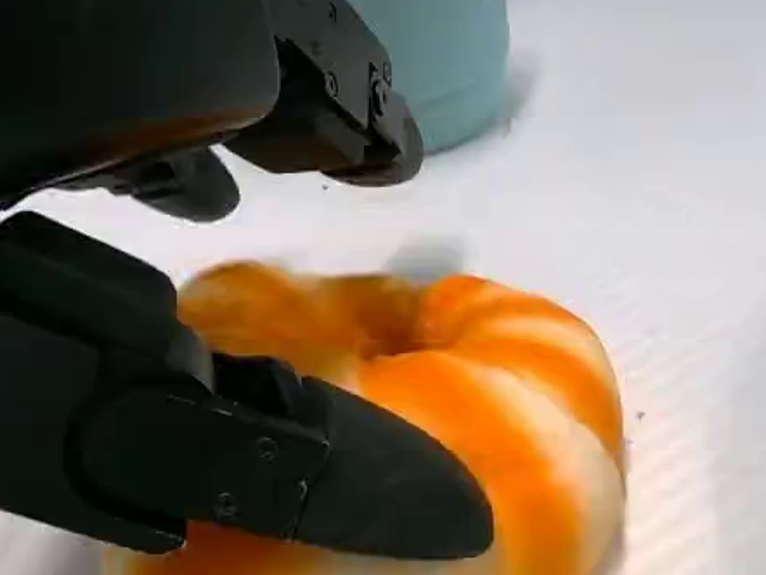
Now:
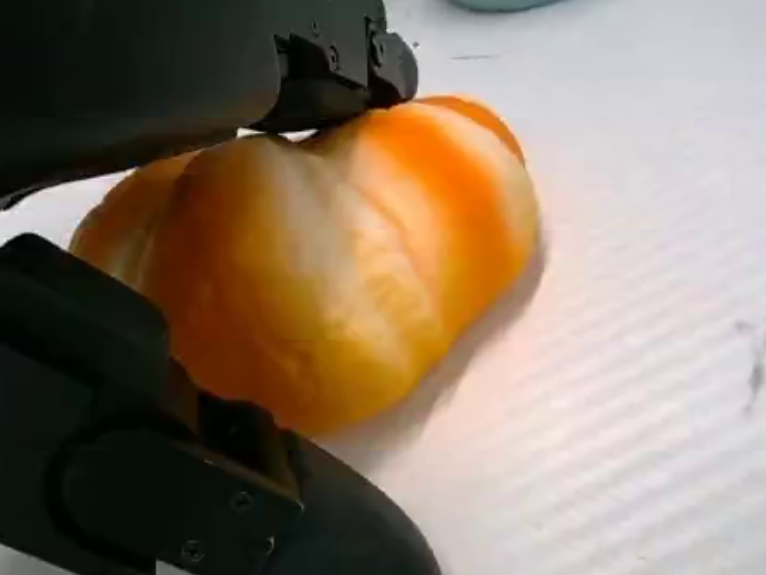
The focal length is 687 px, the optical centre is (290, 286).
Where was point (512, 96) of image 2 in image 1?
[412, 235]
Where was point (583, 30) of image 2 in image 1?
[470, 176]
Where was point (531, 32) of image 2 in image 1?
[427, 177]
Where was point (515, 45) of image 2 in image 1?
[414, 189]
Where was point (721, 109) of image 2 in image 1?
[586, 249]
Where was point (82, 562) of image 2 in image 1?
on the gripper
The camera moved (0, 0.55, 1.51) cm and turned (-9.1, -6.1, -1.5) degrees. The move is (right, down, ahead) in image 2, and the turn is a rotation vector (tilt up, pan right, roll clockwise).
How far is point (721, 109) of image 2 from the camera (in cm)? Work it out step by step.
Same point in image 1: (586, 249)
Lens distortion: too large to triangulate
Estimated depth ≈ 16.2 cm
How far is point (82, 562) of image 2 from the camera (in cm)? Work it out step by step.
Same point in image 1: it moves with the camera, so can't triangulate
Estimated depth ≈ 7.9 cm
